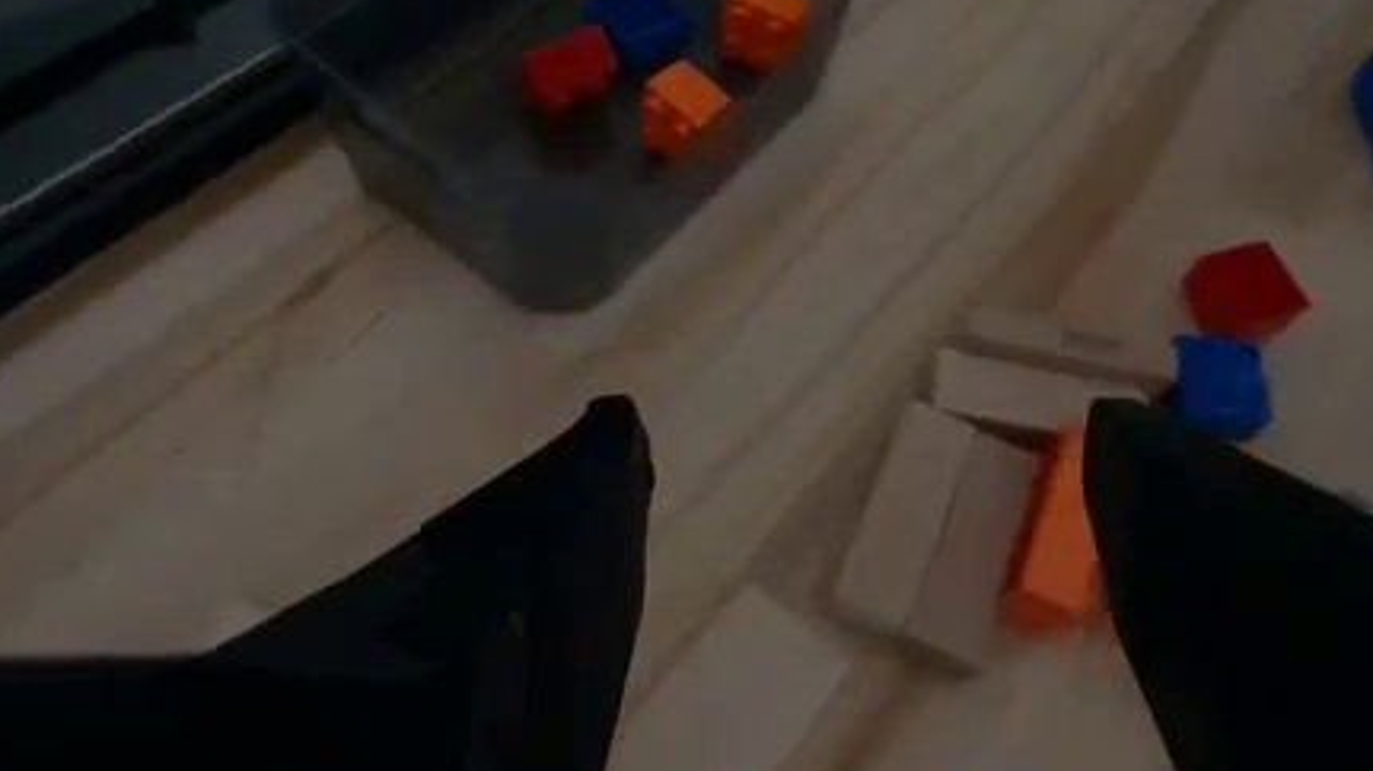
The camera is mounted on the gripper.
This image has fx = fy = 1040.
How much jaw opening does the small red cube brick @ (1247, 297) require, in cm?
3.8
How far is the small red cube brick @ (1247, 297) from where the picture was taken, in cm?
38.8
